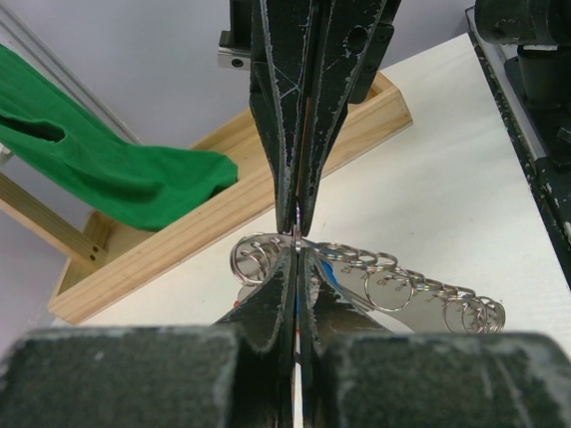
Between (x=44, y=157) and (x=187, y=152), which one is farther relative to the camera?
(x=187, y=152)

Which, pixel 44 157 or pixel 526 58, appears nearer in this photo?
pixel 526 58

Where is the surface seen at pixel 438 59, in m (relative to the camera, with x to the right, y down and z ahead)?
(0.224, -0.226, 0.551)

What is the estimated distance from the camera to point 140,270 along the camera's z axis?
0.547 meters

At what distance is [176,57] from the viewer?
2.399ft

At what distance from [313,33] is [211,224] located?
0.404 meters

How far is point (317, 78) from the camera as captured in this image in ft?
0.474

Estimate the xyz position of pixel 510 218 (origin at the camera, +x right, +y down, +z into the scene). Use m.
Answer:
(0.189, 0.004, 0.316)

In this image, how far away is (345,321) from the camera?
0.079 m

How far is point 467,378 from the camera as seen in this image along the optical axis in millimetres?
30

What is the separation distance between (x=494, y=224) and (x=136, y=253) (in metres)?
0.432

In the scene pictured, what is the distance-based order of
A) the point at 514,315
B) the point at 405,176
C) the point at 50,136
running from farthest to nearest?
the point at 50,136 → the point at 405,176 → the point at 514,315

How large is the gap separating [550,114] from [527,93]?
3.1 centimetres

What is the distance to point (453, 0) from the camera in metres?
0.592

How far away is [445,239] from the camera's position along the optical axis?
0.338 metres

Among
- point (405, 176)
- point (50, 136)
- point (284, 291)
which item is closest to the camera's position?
point (284, 291)

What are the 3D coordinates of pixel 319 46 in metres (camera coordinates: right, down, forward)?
(0.013, -0.062, 0.141)

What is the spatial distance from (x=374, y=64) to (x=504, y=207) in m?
0.221

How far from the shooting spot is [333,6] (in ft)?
0.434

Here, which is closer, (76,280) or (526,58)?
(526,58)

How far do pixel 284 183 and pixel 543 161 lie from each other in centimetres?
29.0

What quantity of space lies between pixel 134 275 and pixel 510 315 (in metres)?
0.465

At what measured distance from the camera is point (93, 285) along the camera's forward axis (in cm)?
55.0
